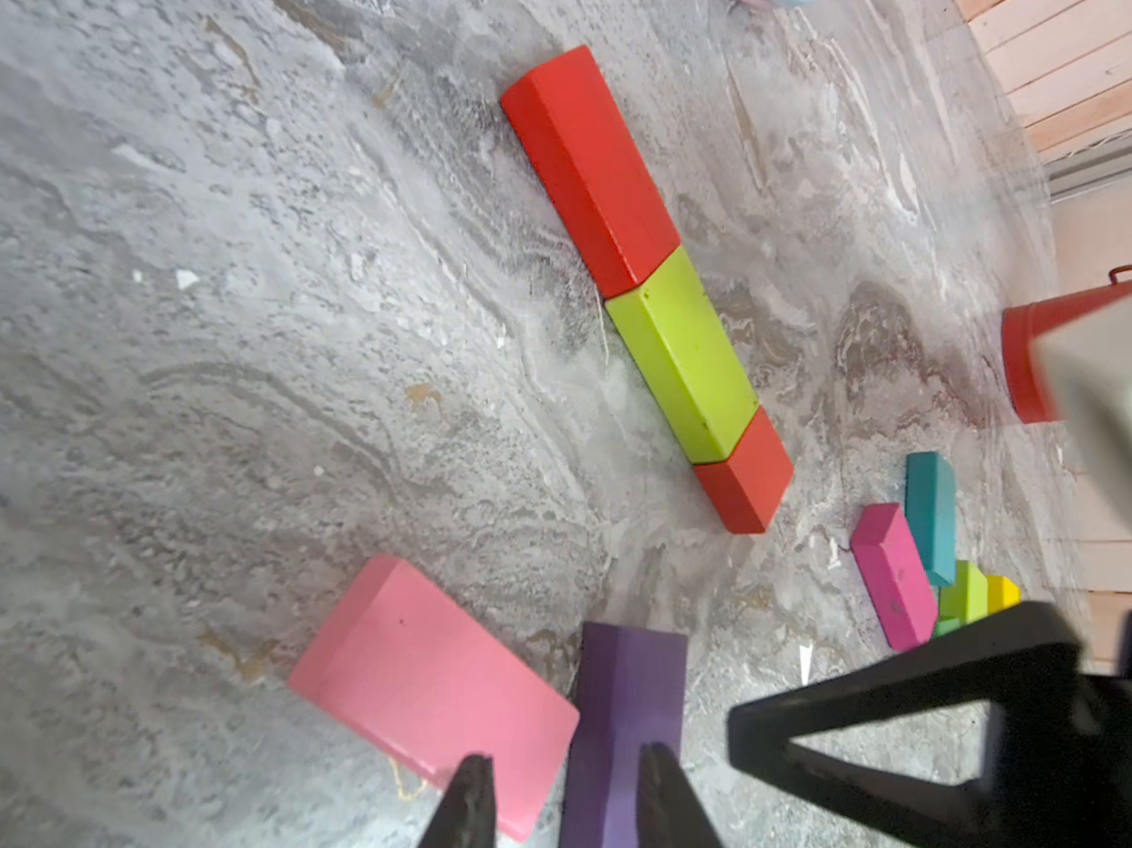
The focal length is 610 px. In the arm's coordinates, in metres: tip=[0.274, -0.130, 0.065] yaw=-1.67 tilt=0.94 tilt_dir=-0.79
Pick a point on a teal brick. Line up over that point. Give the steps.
Teal brick: pixel (930, 515)
Where the gripper would land: (447, 725)
Gap right in the image ≈ 0.270 m
Gap up in the image ≈ 0.049 m
Image right, in the arm's axes = (cos(yaw), sin(yaw)) = (cos(-1.67), sin(-1.67)) = (-0.099, -0.995)
Image up, in the arm's axes = (-sin(yaw), cos(yaw)) = (0.995, -0.099)
Move = gap right * image right + gap up * image up = 0.270 * (-0.099, -0.995) + 0.049 * (0.995, -0.099) = (0.022, -0.274) m
New position = tip + move = (0.274, -0.130) + (0.022, -0.274) = (0.296, -0.404) m
Distance to move = sqrt(0.022^2 + (-0.274)^2) = 0.275 m
Already lined up (within 0.02 m)? 0.275 >= 0.02, so no
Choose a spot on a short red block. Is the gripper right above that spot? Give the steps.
Short red block: pixel (745, 481)
Where the gripper would land: (447, 725)
Gap right in the image ≈ 0.105 m
Gap up in the image ≈ 0.053 m
Image right, in the arm's axes = (cos(yaw), sin(yaw)) = (cos(-1.67), sin(-1.67)) = (-0.099, -0.995)
Image up, in the arm's axes = (-sin(yaw), cos(yaw)) = (0.995, -0.099)
Move = gap right * image right + gap up * image up = 0.105 * (-0.099, -0.995) + 0.053 * (0.995, -0.099) = (0.042, -0.110) m
New position = tip + move = (0.274, -0.130) + (0.042, -0.110) = (0.316, -0.240) m
Distance to move = sqrt(0.042^2 + (-0.110)^2) = 0.118 m
Lined up (within 0.02 m)? 0.118 >= 0.02, so no
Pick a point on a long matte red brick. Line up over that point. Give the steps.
Long matte red brick: pixel (587, 169)
Where the gripper would land: (447, 725)
Gap right in the image ≈ 0.036 m
Gap up in the image ≈ 0.127 m
Image right, in the arm's axes = (cos(yaw), sin(yaw)) = (cos(-1.67), sin(-1.67)) = (-0.099, -0.995)
Image up, in the arm's axes = (-sin(yaw), cos(yaw)) = (0.995, -0.099)
Move = gap right * image right + gap up * image up = 0.036 * (-0.099, -0.995) + 0.127 * (0.995, -0.099) = (0.123, -0.048) m
New position = tip + move = (0.274, -0.130) + (0.123, -0.048) = (0.397, -0.178) m
Distance to move = sqrt(0.123^2 + (-0.048)^2) = 0.132 m
Already lined up (within 0.02 m)? 0.132 >= 0.02, so no
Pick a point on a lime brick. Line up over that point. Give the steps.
Lime brick: pixel (683, 357)
Where the gripper would land: (447, 725)
Gap right in the image ≈ 0.075 m
Gap up in the image ≈ 0.085 m
Image right, in the arm's axes = (cos(yaw), sin(yaw)) = (cos(-1.67), sin(-1.67)) = (-0.099, -0.995)
Image up, in the arm's axes = (-sin(yaw), cos(yaw)) = (0.995, -0.099)
Move = gap right * image right + gap up * image up = 0.075 * (-0.099, -0.995) + 0.085 * (0.995, -0.099) = (0.077, -0.083) m
New position = tip + move = (0.274, -0.130) + (0.077, -0.083) = (0.351, -0.213) m
Distance to move = sqrt(0.077^2 + (-0.083)^2) = 0.113 m
Already lined up (within 0.02 m)? 0.113 >= 0.02, so no
